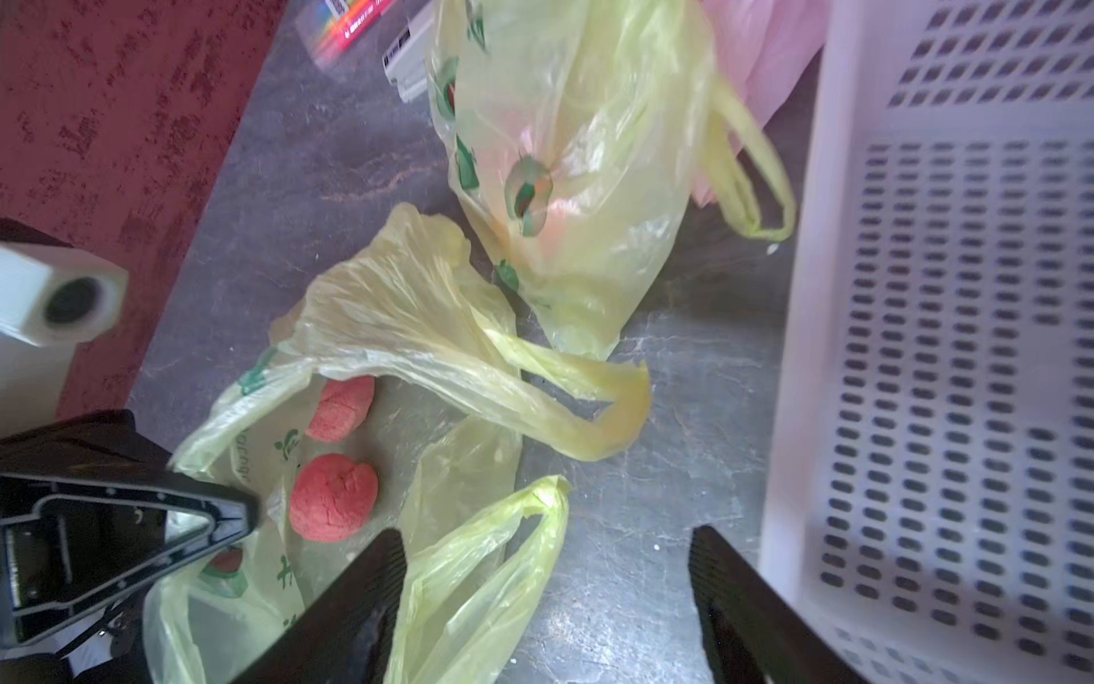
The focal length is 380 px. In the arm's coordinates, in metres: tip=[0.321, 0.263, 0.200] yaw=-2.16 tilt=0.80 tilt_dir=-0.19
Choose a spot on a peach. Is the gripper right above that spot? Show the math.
Peach: pixel (334, 496)
Going straight down, the gripper lands at: (642, 486)
Error right in the image ≈ -0.215 m
Error up in the image ≈ -0.011 m
Image right, in the arm's axes = (cos(yaw), sin(yaw)) = (cos(-2.16), sin(-2.16)) = (-0.556, -0.831)
Image up, in the arm's axes = (-sin(yaw), cos(yaw)) = (0.831, -0.556)
Move = error right · image right + error up · image up = -0.215 · (-0.556, -0.831) + (-0.011) · (0.831, -0.556) = (0.110, 0.185) m
New position = tip + move = (0.321, 0.263) + (0.110, 0.185) = (0.431, 0.448) m
Distance to move = √(0.110² + 0.185²) = 0.215 m
Lined up (within 0.02 m)? 0.215 ≥ 0.02, so no
